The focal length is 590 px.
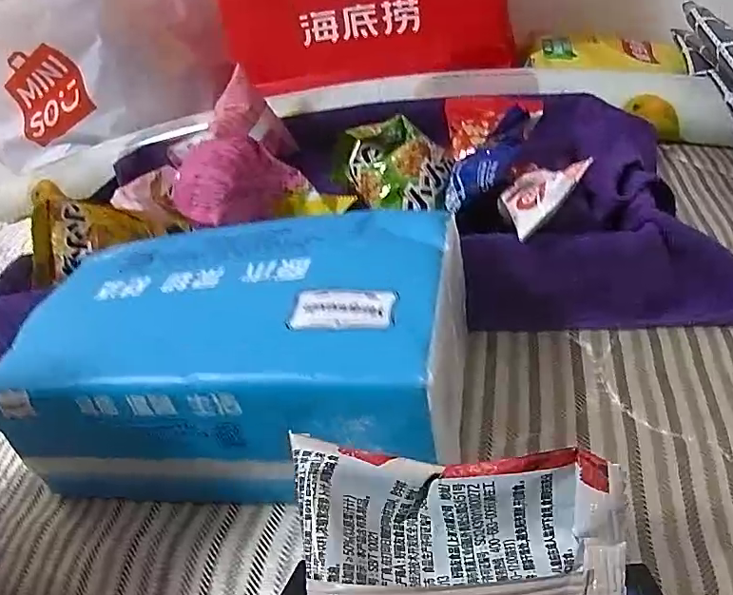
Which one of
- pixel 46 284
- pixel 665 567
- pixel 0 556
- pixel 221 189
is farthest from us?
pixel 46 284

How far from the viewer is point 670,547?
133mm

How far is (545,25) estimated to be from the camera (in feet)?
1.598

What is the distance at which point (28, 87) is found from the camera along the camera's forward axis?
0.451m

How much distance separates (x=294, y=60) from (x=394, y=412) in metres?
0.395

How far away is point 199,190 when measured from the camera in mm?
262

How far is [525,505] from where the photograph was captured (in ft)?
0.302

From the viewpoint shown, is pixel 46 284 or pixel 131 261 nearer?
pixel 131 261

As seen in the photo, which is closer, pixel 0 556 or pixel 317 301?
pixel 317 301

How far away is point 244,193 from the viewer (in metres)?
0.261

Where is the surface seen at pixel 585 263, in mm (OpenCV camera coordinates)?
(77, -14, 200)

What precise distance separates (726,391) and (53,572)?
245 millimetres

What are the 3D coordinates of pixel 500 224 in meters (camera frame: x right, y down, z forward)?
(0.055, -0.032, 0.243)

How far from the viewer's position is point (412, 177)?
27.3cm

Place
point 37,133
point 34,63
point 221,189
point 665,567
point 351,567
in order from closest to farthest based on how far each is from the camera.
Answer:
point 351,567
point 665,567
point 221,189
point 34,63
point 37,133

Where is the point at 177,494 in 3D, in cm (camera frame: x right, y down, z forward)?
(-6.3, 6.0, 17.6)

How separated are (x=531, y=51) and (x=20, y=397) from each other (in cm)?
42.1

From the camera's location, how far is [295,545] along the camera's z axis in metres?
0.158

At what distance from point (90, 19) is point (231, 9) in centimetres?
11.9

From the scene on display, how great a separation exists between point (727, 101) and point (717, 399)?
0.889 ft

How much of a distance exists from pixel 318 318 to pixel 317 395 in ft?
0.073

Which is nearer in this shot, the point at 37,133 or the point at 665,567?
the point at 665,567

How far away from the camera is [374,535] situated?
9.3 cm
